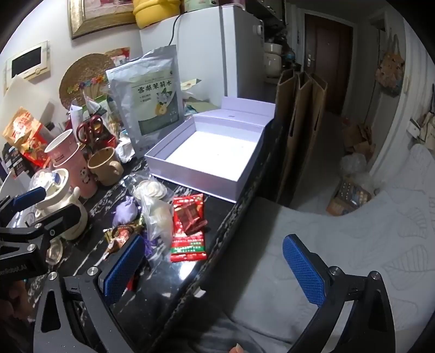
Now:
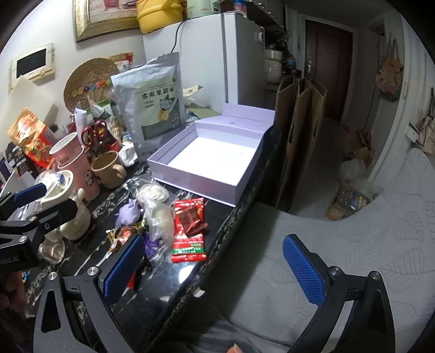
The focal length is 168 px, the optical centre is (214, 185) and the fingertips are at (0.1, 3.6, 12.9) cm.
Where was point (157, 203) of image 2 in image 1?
[154, 200]
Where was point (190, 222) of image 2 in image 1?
[189, 219]
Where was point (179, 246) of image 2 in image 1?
[178, 245]
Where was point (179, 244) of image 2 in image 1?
[178, 243]
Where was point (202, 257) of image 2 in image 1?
[202, 256]
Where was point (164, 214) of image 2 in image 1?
[162, 212]
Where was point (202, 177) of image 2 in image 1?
[202, 172]
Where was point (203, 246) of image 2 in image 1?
[203, 245]
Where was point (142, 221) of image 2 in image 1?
[139, 219]
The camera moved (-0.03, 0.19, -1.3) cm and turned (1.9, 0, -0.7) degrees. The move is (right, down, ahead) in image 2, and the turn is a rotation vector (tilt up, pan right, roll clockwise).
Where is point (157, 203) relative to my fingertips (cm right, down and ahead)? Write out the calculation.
Match in image 1: (154, 200)
Lens distortion: small
With the camera's turn undone = (154, 200) rotated by (-1.9, 0, 0.7) degrees = (154, 205)
Shift in x = 154 - 157 = -3 px, too small to triangulate
Depth by eye: about 29.5 cm
Right of the camera: about -10.4 cm
Down from the camera: about 3.3 cm
From the fingertips = (right, down, depth) - fingertips = (-10.4, 3.3, 29.5) - (0.1, 3.6, 12.9) = (-10.5, -0.3, 16.6) cm
Between the fingers? no
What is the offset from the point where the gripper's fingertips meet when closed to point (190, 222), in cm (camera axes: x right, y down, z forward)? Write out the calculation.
Match in image 1: (189, 219)
Lens distortion: small
With the camera's turn undone = (189, 219) rotated by (-1.9, 0, 0.7) degrees = (188, 225)
Shift in y = 225 - 222 = 3 px, too small to triangulate
Depth by eye: about 28.7 cm
Right of the camera = (x - centre x) * depth / focal length = (190 - 214) * 28.7 / 168 = -4.1 cm
Down from the camera = (y - centre y) * depth / focal length = (222 - 185) * 28.7 / 168 = 6.3 cm
From the fingertips = (right, down, depth) - fingertips = (-4.1, 6.3, 28.7) - (0.1, 3.6, 12.9) = (-4.2, 2.7, 15.8) cm
Between the fingers? no
